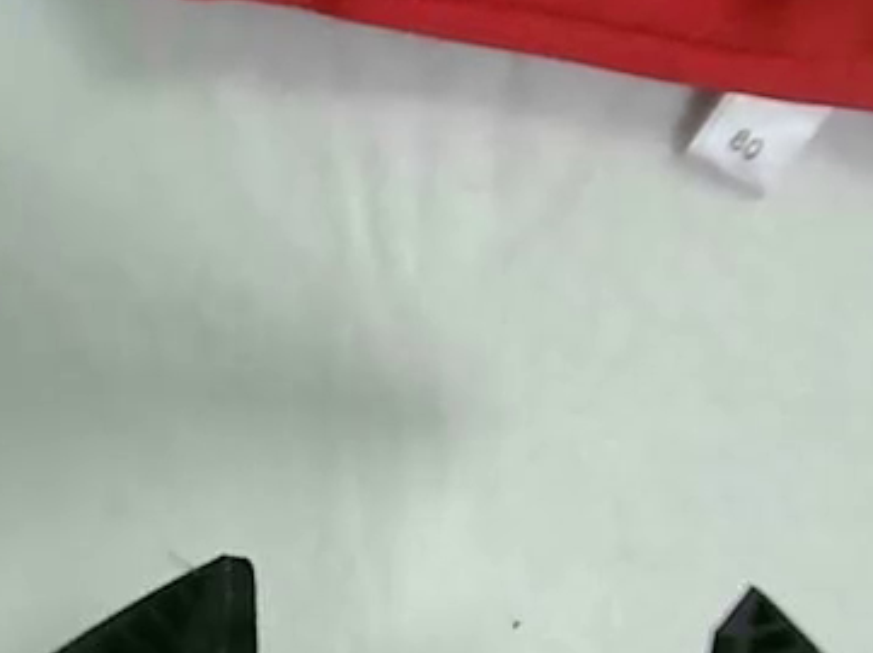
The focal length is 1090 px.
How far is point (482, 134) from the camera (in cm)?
14.7
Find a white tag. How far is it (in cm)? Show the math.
Position in the image: (746, 143)
Endpoints: (705, 103), (796, 154)
Size in the image = sqrt((796 - 705)^2 + (154 - 103)^2) = 104 px
True size ≈ 1.4 cm
Distance from the camera = focal length * true size / size in the image = 1090 * 1.4 / 104 = 14.7 cm
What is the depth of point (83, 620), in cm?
15.9
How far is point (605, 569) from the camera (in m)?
0.161
